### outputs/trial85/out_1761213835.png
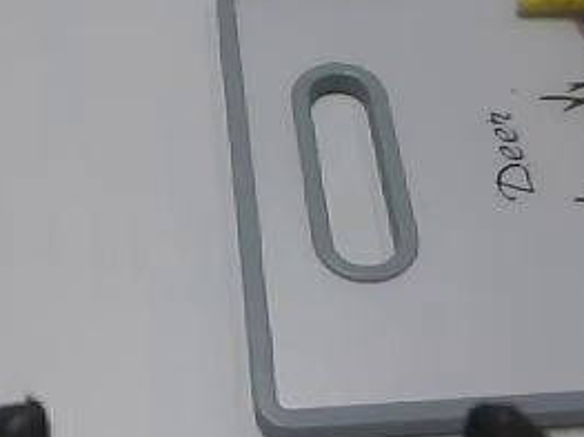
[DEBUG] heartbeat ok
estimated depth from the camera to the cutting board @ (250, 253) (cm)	41.4
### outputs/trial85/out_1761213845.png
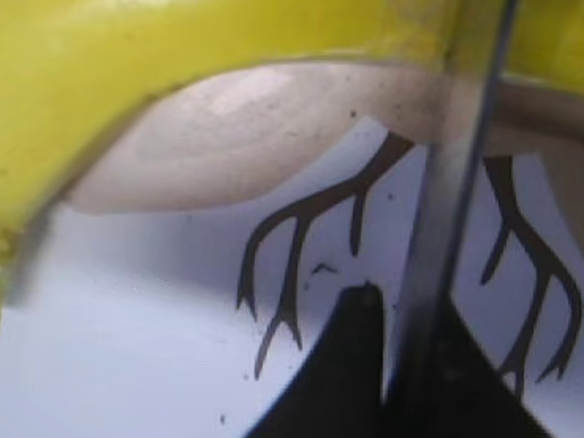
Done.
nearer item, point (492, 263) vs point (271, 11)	point (271, 11)
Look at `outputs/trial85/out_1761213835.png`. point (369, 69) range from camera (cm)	47.5
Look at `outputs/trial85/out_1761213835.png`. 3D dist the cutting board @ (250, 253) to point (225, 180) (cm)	4.0
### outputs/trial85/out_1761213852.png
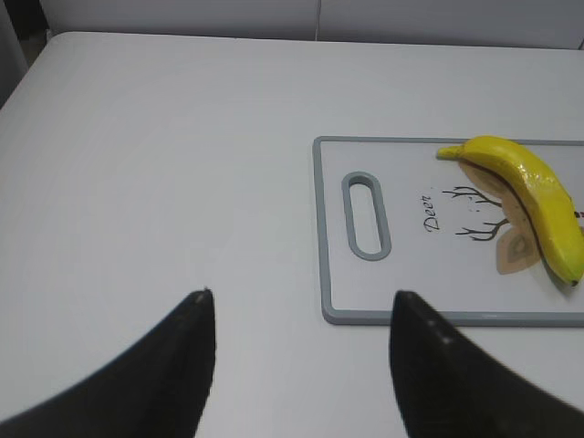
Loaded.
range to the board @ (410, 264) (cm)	40.7
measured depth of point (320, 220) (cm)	44.1
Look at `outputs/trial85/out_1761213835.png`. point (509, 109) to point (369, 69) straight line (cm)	6.2
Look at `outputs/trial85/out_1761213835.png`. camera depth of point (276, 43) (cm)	48.5
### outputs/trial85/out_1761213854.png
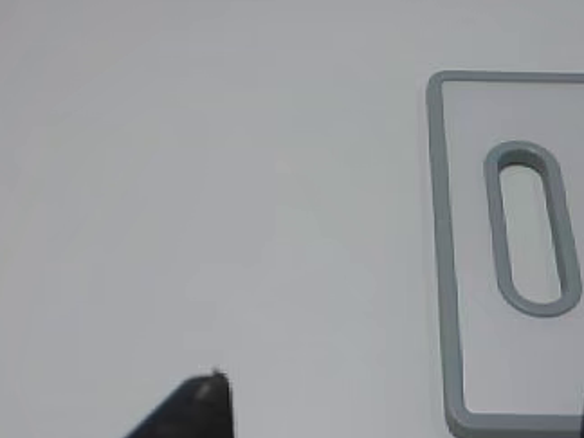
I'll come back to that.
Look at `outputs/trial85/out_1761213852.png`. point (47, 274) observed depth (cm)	39.7
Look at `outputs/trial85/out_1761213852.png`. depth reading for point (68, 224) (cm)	43.3
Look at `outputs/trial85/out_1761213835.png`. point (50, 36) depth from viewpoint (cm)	48.9
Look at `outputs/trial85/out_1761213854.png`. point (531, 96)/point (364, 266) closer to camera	point (364, 266)
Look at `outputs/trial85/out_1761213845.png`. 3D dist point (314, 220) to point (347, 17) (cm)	5.3
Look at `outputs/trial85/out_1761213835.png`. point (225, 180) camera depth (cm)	43.9
